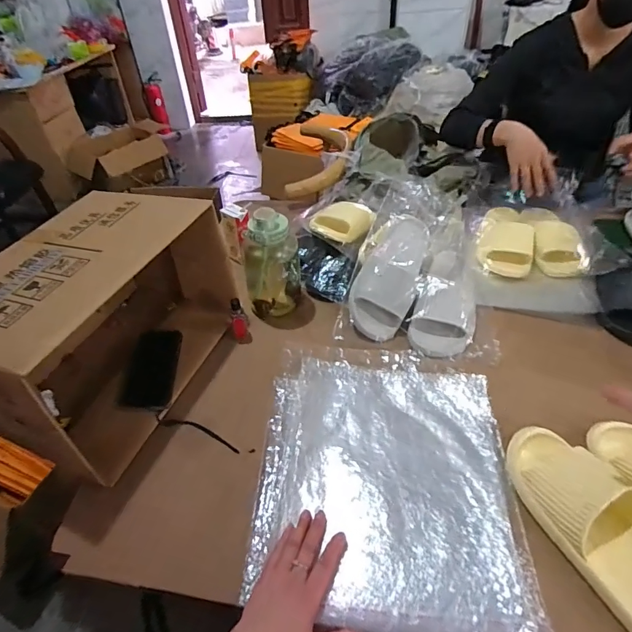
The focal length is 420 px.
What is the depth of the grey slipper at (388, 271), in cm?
81.1
